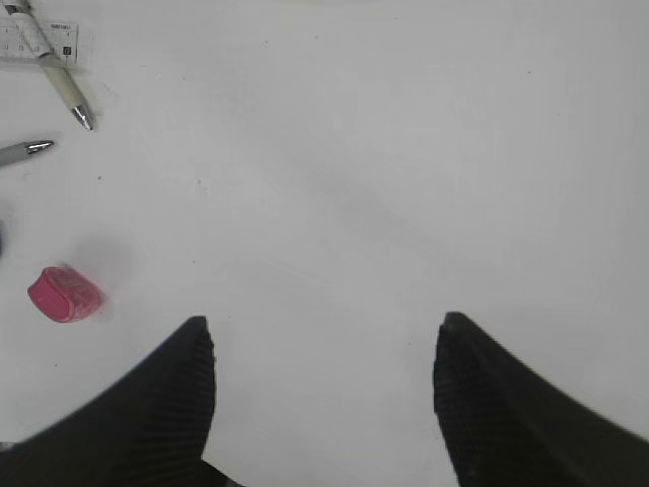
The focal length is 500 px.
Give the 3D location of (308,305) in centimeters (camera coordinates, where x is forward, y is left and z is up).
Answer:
(35.2, 1.3, -5.7)

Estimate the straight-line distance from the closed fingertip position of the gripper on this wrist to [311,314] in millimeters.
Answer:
234

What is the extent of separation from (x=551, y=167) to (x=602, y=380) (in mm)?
157

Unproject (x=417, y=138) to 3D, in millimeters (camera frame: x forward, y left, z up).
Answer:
(346, -63, 60)

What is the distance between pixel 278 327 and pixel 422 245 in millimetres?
117

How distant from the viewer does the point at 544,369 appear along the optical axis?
14.09 inches

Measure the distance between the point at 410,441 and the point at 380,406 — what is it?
0.033 meters

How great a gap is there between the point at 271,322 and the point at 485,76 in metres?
0.226

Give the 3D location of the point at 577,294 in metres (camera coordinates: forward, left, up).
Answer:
(0.355, -0.177, -0.049)

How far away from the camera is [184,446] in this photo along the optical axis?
9.7cm

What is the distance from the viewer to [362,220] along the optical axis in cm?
34.9

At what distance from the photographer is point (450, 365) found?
0.107 m

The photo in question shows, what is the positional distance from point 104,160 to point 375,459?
0.283 m

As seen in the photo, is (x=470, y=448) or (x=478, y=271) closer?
(x=470, y=448)

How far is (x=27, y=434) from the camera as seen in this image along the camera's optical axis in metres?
0.353

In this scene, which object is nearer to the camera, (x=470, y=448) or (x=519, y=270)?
(x=470, y=448)

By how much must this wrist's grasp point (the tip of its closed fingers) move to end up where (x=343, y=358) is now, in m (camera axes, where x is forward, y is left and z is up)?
(0.233, -0.013, -0.070)

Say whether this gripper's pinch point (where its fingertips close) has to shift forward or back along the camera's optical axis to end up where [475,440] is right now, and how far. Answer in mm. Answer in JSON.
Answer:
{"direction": "back", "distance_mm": 27}

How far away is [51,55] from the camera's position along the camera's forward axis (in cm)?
33.0

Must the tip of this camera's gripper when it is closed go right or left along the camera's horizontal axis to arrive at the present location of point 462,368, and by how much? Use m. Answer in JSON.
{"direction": "right", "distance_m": 0.028}

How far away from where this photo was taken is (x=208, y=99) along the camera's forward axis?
342 millimetres

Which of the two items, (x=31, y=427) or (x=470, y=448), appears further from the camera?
(x=31, y=427)

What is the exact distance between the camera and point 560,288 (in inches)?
13.95

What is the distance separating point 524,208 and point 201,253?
22.9cm

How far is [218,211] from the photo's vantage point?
0.347 m
